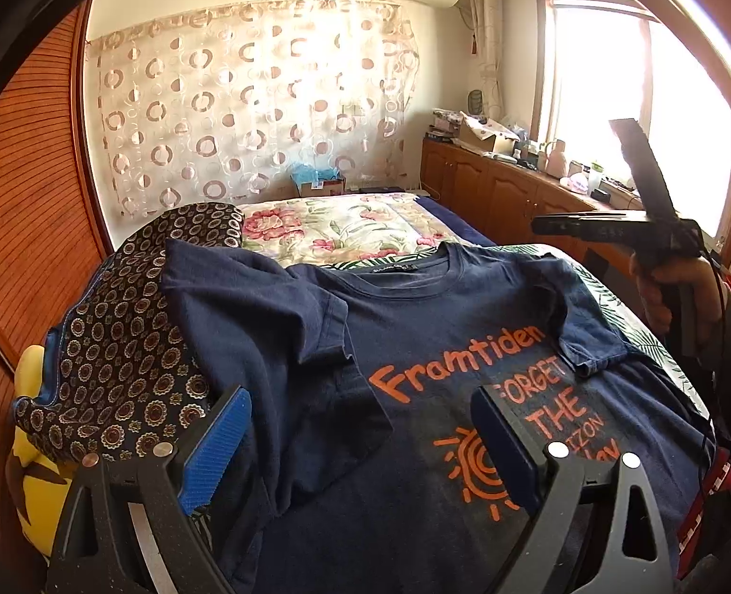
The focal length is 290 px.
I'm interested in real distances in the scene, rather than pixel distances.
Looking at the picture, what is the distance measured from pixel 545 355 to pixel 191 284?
1.012 ft

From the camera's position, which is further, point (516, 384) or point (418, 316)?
point (418, 316)

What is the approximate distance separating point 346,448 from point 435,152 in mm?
2125

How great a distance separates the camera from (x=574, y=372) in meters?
0.22

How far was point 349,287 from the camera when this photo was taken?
11.87 inches

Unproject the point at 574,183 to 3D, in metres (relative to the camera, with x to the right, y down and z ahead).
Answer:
(1.049, -0.584, 1.111)

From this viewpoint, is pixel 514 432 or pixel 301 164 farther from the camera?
pixel 301 164

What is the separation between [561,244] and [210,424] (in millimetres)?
1512

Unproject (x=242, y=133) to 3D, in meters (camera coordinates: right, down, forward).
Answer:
(-0.771, -1.048, 1.529)

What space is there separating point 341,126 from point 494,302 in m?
1.86

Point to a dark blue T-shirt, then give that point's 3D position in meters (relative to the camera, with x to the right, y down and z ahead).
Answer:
[414,334], at (0.044, 0.034, 0.261)

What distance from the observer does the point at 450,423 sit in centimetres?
18.9

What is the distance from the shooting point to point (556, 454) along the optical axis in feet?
0.20

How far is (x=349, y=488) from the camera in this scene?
0.15 metres

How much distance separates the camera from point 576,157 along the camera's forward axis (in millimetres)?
1219

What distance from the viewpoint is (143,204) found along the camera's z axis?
1494 millimetres

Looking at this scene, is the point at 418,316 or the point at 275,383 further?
the point at 418,316

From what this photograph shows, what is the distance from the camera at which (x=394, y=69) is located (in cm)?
156.9
